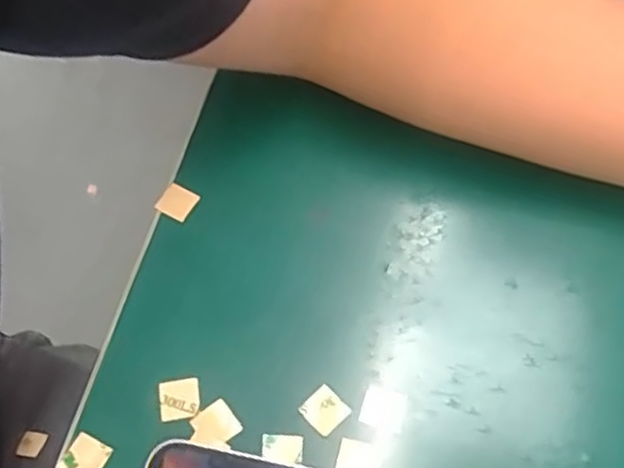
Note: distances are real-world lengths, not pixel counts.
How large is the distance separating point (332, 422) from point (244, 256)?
0.082 m

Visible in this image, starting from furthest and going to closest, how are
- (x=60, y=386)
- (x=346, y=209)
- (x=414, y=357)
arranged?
(x=60, y=386)
(x=346, y=209)
(x=414, y=357)

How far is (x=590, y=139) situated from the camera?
0.304 m

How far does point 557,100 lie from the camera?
0.977 ft

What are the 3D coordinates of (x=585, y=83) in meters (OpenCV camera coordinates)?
(0.113, -0.062, 0.293)

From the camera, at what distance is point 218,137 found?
0.326 meters

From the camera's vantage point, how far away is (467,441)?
0.896ft

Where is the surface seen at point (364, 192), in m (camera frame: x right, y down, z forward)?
(0.024, -0.019, 0.321)

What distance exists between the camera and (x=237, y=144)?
327mm

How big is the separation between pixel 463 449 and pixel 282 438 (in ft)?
0.230

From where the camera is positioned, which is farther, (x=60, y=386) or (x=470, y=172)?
(x=60, y=386)

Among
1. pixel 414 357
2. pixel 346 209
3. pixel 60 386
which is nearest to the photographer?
pixel 414 357

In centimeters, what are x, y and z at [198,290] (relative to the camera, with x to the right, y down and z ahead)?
(-4.9, 2.4, 30.2)

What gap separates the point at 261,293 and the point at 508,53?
14.4cm

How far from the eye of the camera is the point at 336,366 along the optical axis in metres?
0.286

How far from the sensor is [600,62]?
29.0 centimetres

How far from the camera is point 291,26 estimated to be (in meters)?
0.306

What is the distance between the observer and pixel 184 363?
286 millimetres

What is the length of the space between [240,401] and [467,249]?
0.117 m

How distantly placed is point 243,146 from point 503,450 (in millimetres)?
172

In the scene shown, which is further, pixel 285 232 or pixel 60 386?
pixel 60 386

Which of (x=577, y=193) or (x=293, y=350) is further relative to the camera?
(x=577, y=193)
